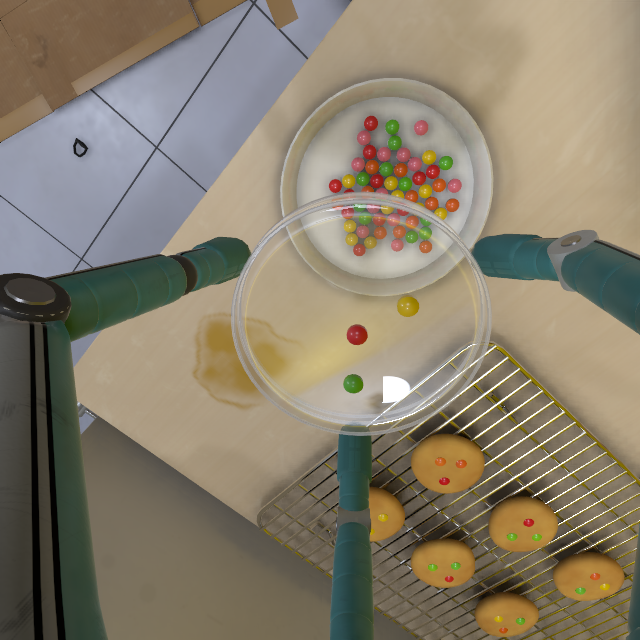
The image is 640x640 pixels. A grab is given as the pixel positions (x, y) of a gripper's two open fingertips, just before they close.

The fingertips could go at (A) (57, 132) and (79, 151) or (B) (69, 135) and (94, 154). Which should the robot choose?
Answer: B

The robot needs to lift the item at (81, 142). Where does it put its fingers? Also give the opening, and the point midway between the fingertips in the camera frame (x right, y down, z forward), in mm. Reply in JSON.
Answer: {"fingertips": [[69, 139], [91, 155]], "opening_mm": 59, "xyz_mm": [-559, -403, 1004]}

